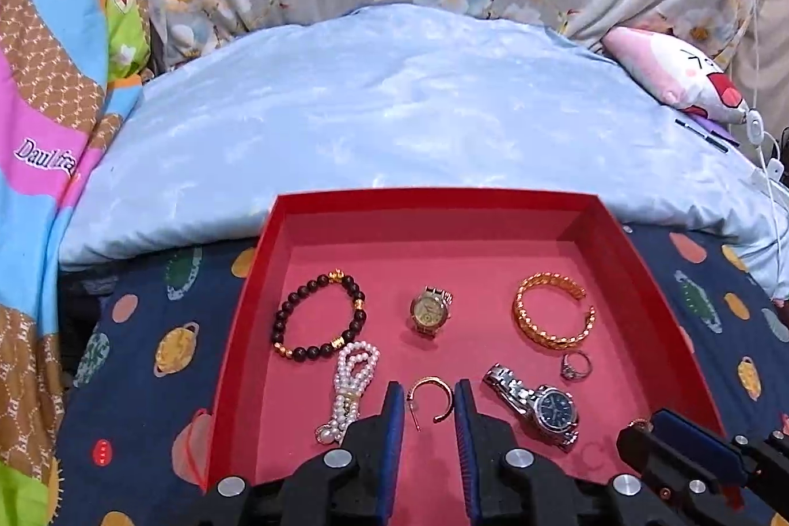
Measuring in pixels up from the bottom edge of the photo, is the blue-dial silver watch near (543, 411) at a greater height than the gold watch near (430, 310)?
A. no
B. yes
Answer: A.
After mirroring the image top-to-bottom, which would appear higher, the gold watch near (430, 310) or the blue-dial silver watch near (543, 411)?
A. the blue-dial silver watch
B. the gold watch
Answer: A.
